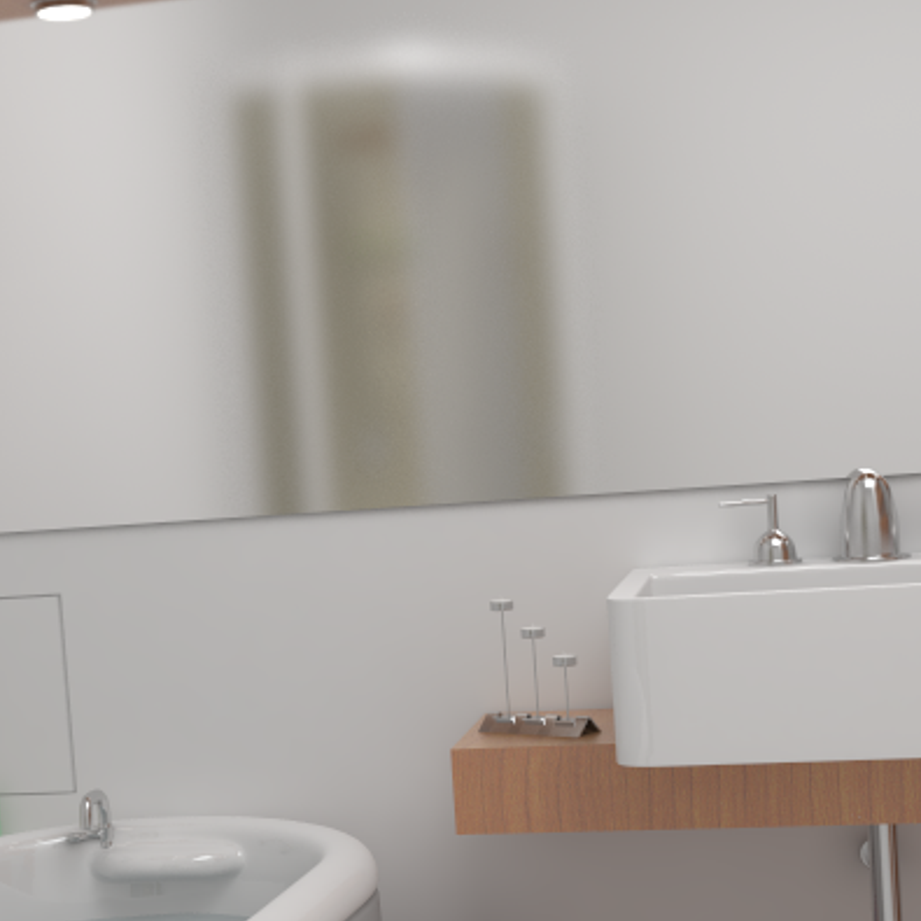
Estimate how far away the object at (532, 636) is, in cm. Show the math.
Edges: (479, 725), (597, 725)
True span: about 17.2 cm
Span in pixels = 597 - 479 = 118 px
Focal length: about 2070 px
Distance = focal length * true span / span in pixels = 2070 * 17.2 / 118 = 301.7 cm
